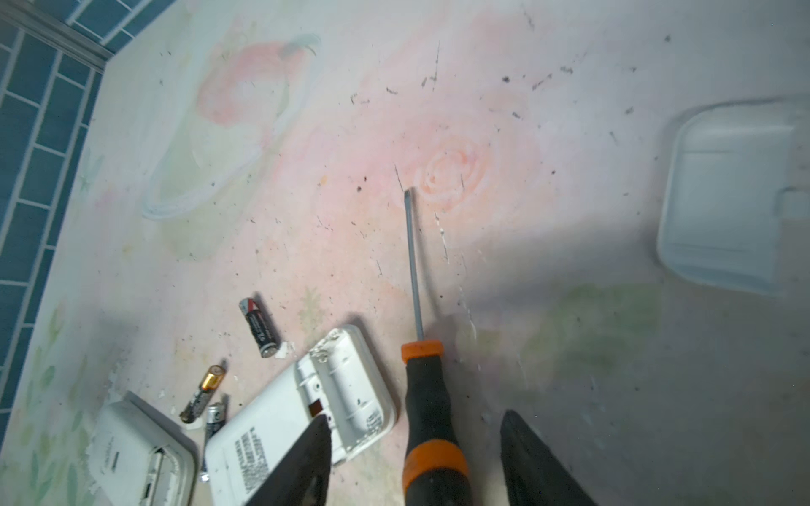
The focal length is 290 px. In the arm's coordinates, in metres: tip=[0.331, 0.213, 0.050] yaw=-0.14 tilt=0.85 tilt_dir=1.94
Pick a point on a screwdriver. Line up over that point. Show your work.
Screwdriver: pixel (427, 394)
Spot straight below the gripper: (436, 413)
Offset right in the picture ≈ -0.004 m
Offset up in the picture ≈ 0.007 m
Picture right, in the arm's axes = (cos(yaw), sin(yaw)) = (cos(-0.14), sin(-0.14)) = (0.990, -0.140)
Picture up, in the arm's axes = (-sin(yaw), cos(yaw)) = (0.140, 0.990)
Move = offset right · picture right + offset up · picture up = -0.004 · (0.990, -0.140) + 0.007 · (0.140, 0.990) = (-0.003, 0.007) m
New position = tip + move = (0.331, 0.213) + (-0.003, 0.007) = (0.328, 0.220) m
Length of the move = √((-0.003)² + 0.007²) = 0.008 m
Lined up to begin with (within 0.02 m)? 0.008 < 0.02, so yes
